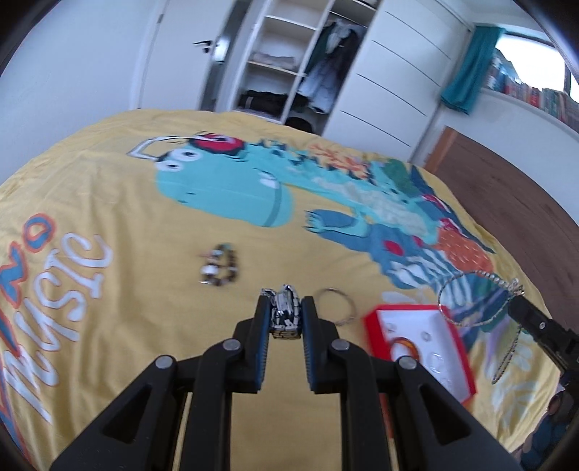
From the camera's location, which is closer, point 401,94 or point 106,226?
point 106,226

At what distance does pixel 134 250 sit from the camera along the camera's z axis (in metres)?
0.275

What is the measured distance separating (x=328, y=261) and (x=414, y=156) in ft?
5.258

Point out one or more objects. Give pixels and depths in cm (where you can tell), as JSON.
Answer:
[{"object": "beaded bracelet", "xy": [219, 265]}, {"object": "folded metal link bracelet", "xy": [286, 312]}, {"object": "thin bangle", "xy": [336, 305]}, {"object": "yellow bedspread", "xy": [144, 308], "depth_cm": 22.7}]

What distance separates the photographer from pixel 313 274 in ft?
1.202

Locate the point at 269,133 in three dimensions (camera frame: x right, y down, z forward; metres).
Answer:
(-0.075, -0.469, 0.861)

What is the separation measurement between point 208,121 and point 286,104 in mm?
726

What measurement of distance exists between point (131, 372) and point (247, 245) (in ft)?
0.844

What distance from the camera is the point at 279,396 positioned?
20.7 centimetres

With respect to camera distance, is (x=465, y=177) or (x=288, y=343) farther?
(x=465, y=177)

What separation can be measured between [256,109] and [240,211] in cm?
130.5

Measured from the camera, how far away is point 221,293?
28.2 centimetres

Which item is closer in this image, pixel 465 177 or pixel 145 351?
pixel 145 351

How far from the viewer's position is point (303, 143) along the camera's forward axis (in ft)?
3.014

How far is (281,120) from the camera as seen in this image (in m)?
1.375

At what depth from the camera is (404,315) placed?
0.344 meters

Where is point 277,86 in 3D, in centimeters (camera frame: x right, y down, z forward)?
(-7.4, -123.8, 143.4)

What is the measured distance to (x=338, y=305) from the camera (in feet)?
1.100
